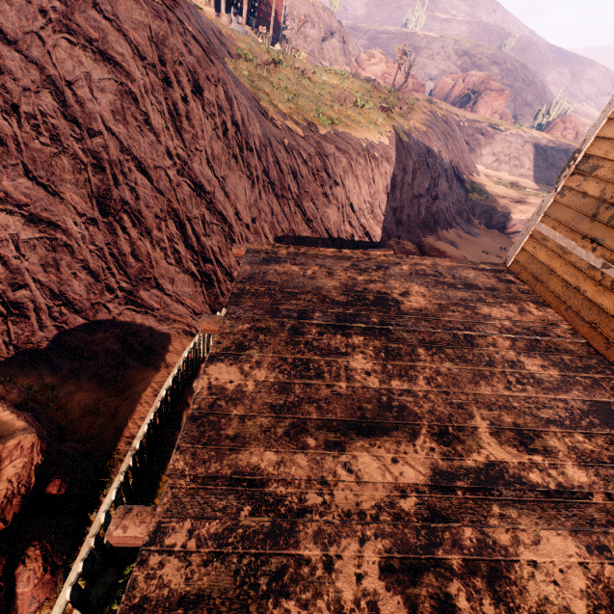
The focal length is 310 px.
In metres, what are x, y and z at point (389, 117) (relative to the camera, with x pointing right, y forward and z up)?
(4.90, 18.26, 11.26)

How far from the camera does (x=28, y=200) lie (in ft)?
23.3

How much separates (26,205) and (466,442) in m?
9.61

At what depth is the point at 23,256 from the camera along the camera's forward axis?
6982 millimetres

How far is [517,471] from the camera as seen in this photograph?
7.62 feet

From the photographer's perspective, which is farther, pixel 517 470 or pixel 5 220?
pixel 5 220

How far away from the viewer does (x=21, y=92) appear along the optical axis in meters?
7.14

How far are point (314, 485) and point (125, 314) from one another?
7383 millimetres

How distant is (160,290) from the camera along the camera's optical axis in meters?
8.36

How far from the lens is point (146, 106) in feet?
27.0

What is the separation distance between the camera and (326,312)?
147 inches

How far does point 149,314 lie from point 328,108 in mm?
13134

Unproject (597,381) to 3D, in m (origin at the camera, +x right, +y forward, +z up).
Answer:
(3.01, 3.20, -0.77)

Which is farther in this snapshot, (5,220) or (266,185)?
(266,185)

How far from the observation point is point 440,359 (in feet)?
10.7

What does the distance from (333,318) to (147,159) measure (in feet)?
25.4

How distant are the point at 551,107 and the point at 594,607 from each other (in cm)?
6738

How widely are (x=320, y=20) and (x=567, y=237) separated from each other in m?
50.9

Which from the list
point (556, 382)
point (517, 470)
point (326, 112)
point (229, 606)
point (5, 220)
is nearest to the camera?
point (229, 606)

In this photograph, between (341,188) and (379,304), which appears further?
(341,188)

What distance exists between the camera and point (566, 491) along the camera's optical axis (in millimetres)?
2256

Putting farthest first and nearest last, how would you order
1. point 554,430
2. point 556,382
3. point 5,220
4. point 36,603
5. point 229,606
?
1. point 5,220
2. point 36,603
3. point 556,382
4. point 554,430
5. point 229,606

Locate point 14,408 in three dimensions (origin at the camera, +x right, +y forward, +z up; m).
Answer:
(-4.11, 4.35, -1.42)
